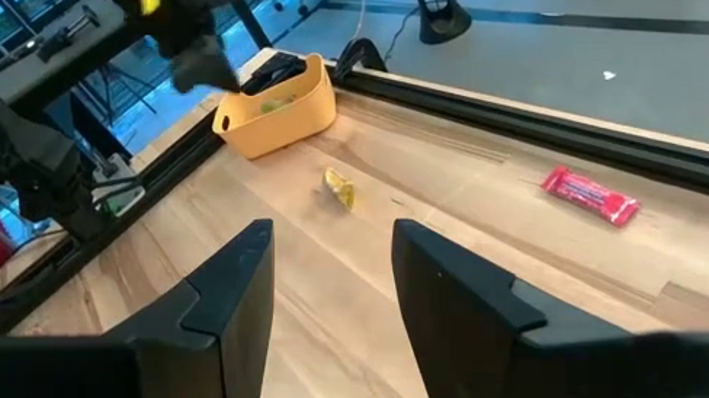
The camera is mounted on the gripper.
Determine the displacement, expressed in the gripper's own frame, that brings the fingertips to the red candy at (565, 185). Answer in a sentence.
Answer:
The gripper should go 19.4 centimetres right, 8.9 centimetres down and 23.3 centimetres forward.
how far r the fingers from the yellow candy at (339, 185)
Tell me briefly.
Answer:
Distance is 36.5 centimetres.
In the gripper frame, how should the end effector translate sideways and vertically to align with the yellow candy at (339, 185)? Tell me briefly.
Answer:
Move the gripper 3.2 centimetres right and 13.5 centimetres down.
